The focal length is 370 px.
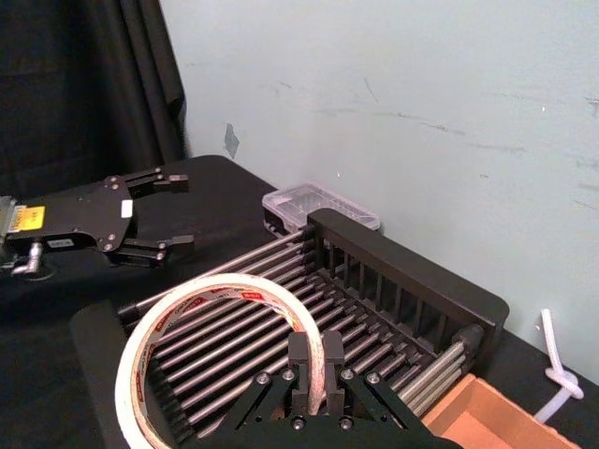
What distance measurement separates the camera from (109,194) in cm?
34.2

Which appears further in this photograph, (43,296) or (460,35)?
(43,296)

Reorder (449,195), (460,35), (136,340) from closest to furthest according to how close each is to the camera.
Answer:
(136,340) < (460,35) < (449,195)

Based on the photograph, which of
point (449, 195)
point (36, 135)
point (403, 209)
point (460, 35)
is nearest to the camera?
point (460, 35)

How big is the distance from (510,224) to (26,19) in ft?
3.093

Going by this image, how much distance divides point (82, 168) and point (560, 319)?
979 mm

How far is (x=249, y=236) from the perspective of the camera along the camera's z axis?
0.542 meters

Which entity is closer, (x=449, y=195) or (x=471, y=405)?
(x=471, y=405)

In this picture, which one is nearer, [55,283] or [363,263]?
[363,263]

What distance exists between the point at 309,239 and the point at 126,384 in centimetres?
26.5

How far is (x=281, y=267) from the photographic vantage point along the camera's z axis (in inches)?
15.61

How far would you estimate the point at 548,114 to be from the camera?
27.6 cm

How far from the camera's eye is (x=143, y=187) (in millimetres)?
363

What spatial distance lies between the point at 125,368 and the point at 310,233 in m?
0.258

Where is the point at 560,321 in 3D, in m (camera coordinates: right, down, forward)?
(0.231, 0.082, 0.326)

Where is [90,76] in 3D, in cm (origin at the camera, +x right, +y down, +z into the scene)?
(-49.6, -36.1, 85.7)

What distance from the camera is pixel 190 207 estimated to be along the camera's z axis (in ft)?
2.075

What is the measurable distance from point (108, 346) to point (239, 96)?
54.9 cm

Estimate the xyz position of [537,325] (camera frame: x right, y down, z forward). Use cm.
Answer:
(22.3, 9.0, 34.5)

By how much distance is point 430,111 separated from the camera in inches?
14.20

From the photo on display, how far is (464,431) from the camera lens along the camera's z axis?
0.281 meters

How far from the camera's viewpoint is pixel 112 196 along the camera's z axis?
13.41 inches

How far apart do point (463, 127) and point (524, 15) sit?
0.095 metres
